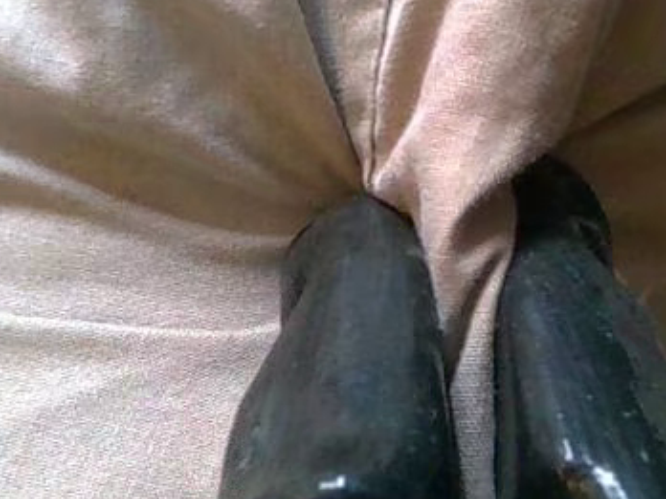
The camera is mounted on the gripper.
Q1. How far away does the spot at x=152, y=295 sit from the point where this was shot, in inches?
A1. Around 4.0 in.

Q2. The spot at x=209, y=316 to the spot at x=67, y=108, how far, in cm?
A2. Around 3.0 cm.

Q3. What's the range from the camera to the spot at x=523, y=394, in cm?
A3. Around 5.9 cm.

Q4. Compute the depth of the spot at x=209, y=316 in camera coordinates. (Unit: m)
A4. Around 0.098 m.

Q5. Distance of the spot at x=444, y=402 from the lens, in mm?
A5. Around 62 mm.

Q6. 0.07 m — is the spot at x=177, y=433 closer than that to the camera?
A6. No.

